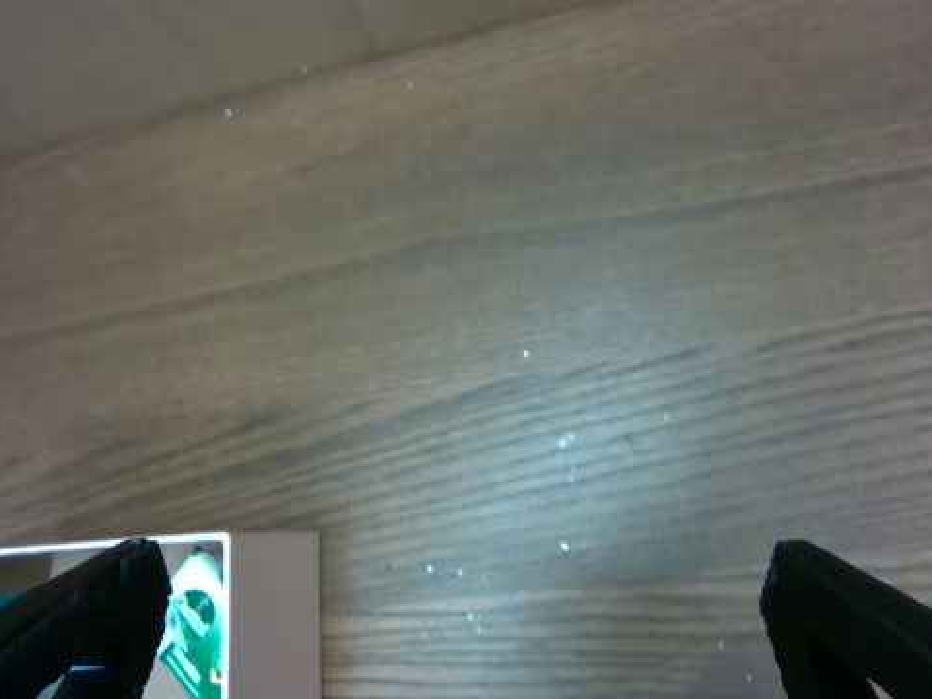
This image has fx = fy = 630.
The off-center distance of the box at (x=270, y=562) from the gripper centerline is 0.092 m left.
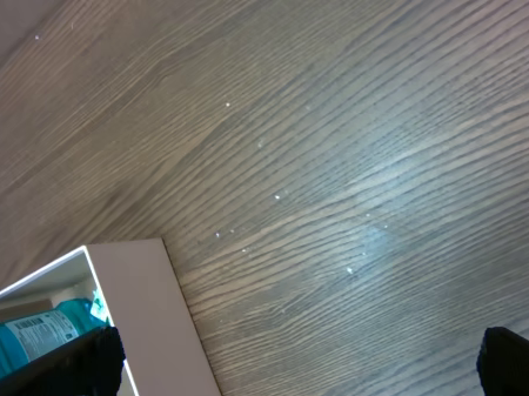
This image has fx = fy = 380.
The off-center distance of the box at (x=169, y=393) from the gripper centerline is 0.110 m left.
